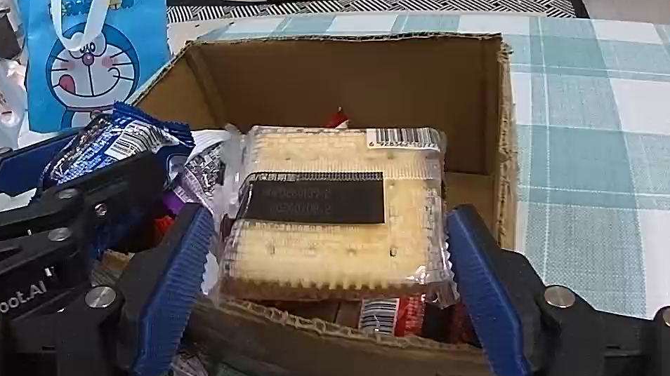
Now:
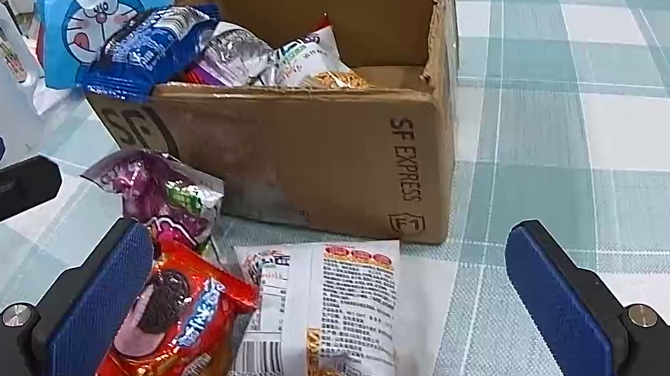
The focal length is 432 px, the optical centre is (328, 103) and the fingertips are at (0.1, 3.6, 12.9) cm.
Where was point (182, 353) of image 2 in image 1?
out of view
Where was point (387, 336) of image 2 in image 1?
out of view
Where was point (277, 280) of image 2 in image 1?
out of view
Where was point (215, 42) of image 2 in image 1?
[195, 162]
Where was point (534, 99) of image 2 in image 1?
[586, 218]
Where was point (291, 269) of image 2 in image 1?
out of view
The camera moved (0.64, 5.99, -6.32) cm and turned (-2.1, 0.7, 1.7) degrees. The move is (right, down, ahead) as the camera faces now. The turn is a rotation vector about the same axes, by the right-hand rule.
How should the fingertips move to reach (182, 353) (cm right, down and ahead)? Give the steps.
Match in image 1: out of view, so can't triangulate
Depth by eye ≈ 13.8 cm
Right of the camera ≈ -5.6 cm
Down from the camera ≈ 9.6 cm
From the fingertips = (right, down, depth) - fingertips = (-5.6, 9.6, 13.8) - (0.1, 3.6, 12.9) = (-5.7, 6.0, 0.9) cm
Would the fingertips close on that exact spot? no
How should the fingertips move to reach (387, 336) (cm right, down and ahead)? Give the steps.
Match in image 1: out of view, so can't triangulate
Depth by eye ≈ 15.5 cm
Right of the camera ≈ 2.4 cm
Down from the camera ≈ 9.4 cm
From the fingertips = (right, down, depth) - fingertips = (2.4, 9.4, 15.5) - (0.1, 3.6, 12.9) = (2.3, 5.8, 2.6) cm
Would the fingertips close on that exact spot? no
